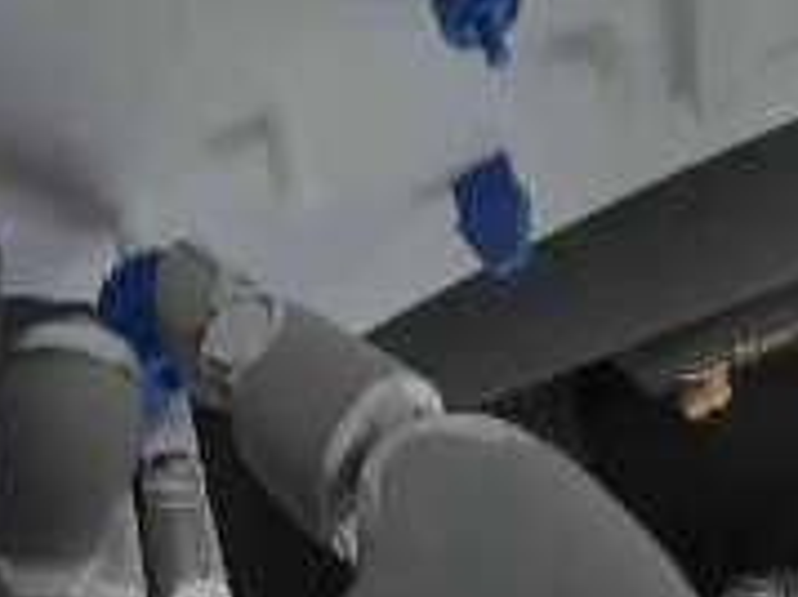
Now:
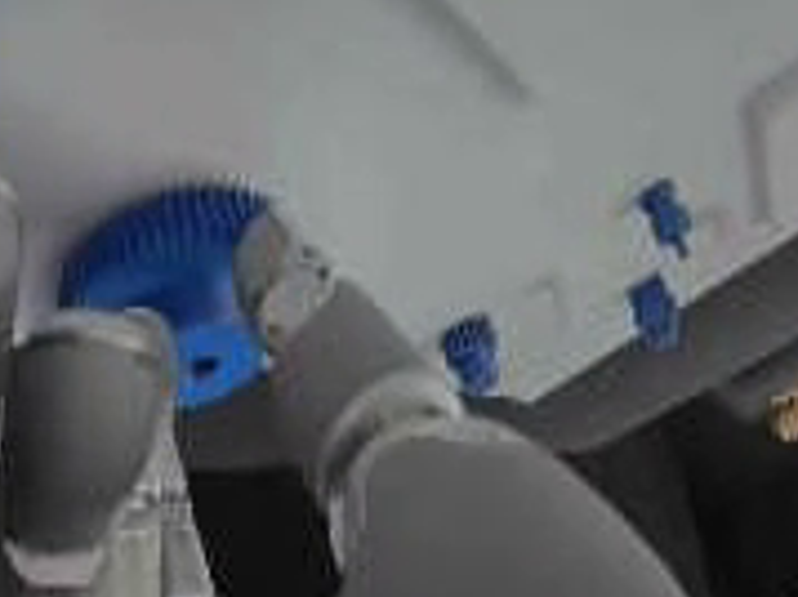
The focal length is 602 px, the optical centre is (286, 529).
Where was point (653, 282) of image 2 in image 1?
[493, 167]
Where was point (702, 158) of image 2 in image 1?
out of view
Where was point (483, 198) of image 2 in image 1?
out of view
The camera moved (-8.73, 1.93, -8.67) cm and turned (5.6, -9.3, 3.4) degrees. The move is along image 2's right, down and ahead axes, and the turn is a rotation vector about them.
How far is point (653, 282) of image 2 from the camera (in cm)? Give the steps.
In image 1: (493, 167)
Lens distortion: too large to triangulate
Estimated depth ≈ 23.1 cm
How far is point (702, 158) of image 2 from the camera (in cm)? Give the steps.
In image 1: out of view, so can't triangulate
Estimated depth ≈ 15.4 cm
